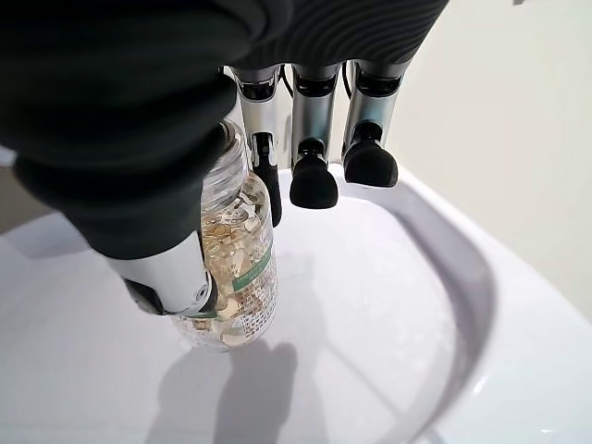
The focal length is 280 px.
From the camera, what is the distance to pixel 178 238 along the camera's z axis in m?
0.064

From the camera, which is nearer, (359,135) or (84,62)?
(84,62)

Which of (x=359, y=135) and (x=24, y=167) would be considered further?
(x=359, y=135)

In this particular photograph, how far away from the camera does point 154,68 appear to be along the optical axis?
1.52 inches

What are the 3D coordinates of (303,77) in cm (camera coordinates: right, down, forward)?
(0.4, -5.3, 10.1)

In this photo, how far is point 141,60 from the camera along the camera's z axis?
3.7 cm

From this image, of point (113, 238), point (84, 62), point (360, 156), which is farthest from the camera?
point (360, 156)

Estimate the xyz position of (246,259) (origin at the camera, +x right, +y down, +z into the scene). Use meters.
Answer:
(-0.018, 0.013, 0.110)

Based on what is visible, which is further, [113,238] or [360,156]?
[360,156]

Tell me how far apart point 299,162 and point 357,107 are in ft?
0.101

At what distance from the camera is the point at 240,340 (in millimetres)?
136

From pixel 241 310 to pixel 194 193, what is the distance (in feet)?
0.262

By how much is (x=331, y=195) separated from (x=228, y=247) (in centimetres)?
4.4

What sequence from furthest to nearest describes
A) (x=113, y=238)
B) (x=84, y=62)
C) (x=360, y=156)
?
1. (x=360, y=156)
2. (x=113, y=238)
3. (x=84, y=62)

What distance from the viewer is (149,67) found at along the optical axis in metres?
0.038

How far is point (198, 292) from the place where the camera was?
8.5 cm

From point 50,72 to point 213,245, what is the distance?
72mm

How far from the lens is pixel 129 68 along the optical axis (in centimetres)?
3.7

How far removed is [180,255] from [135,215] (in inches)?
0.77

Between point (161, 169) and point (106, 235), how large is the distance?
0.060 ft

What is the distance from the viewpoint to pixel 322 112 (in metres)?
0.110

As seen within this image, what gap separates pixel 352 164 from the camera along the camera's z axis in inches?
4.25

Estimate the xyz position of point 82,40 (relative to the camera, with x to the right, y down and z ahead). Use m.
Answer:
(-0.025, -0.022, 0.033)
